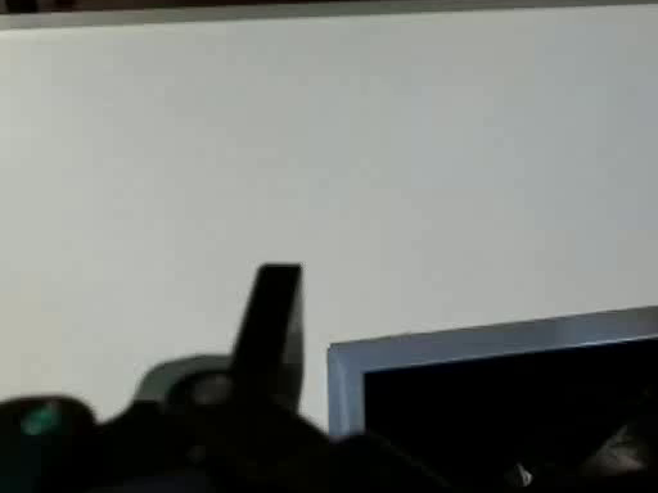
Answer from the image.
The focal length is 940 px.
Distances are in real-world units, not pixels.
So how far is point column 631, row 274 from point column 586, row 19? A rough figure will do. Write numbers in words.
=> twelve centimetres
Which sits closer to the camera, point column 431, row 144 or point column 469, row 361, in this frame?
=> point column 431, row 144
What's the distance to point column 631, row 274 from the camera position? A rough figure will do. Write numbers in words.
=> forty-two centimetres
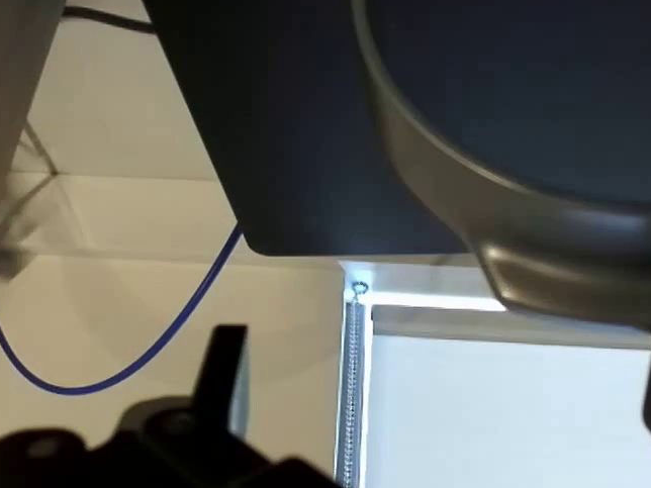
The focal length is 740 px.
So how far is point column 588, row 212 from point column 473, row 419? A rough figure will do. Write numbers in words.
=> seventy centimetres
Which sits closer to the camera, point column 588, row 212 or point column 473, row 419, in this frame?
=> point column 588, row 212
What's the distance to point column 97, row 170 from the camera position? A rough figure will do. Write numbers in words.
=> eighty-five centimetres
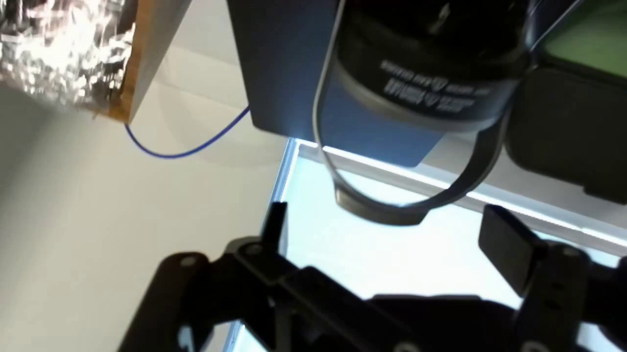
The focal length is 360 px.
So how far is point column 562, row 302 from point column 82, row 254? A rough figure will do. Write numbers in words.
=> eighty-two centimetres
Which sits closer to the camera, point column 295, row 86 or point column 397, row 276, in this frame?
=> point column 295, row 86
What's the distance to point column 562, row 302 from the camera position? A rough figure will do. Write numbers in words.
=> nine centimetres
